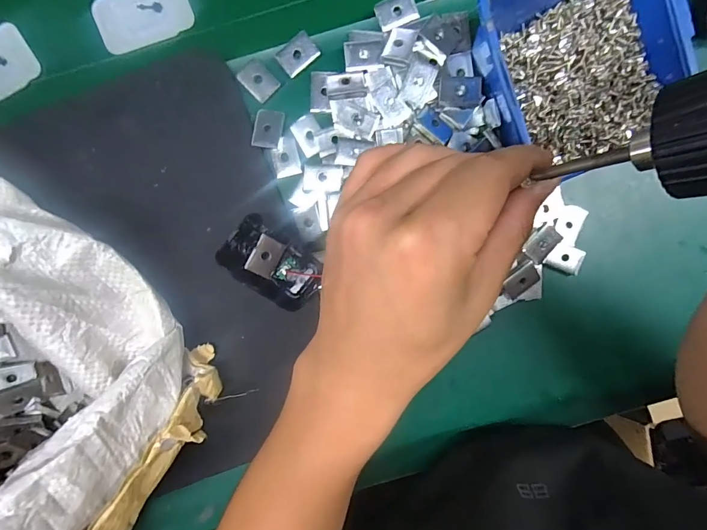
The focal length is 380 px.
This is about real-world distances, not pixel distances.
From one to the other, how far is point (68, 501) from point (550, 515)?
26.6 centimetres

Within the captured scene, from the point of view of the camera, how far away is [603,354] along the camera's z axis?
302mm

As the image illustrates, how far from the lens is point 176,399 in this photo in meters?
0.26

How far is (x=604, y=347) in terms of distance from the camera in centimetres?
30.2

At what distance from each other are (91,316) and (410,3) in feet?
1.00

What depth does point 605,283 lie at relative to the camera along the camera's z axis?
300mm

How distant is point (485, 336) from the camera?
306mm

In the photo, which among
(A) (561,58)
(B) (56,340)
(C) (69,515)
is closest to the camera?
(C) (69,515)

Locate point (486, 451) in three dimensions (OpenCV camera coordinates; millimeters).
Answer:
(98, 137, 277)

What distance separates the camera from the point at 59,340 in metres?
0.23

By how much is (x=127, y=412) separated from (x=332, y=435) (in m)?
0.15

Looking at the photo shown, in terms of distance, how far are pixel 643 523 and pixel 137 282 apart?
324 mm

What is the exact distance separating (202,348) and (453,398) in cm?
20.0

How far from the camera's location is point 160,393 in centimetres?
25.2

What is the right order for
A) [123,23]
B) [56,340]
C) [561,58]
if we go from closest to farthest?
1. [56,340]
2. [561,58]
3. [123,23]

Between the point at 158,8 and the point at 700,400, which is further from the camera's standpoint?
the point at 158,8

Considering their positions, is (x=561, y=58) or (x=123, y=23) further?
(x=123, y=23)

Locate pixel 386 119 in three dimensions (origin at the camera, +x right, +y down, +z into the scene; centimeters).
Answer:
(2.4, -10.4, 26.7)

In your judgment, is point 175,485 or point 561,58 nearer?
point 561,58

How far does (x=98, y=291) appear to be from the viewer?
24.5cm

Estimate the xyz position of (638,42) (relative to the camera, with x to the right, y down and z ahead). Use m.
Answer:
(0.183, -0.142, 0.241)

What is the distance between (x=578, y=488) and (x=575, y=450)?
1.26 inches

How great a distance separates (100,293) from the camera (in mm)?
246
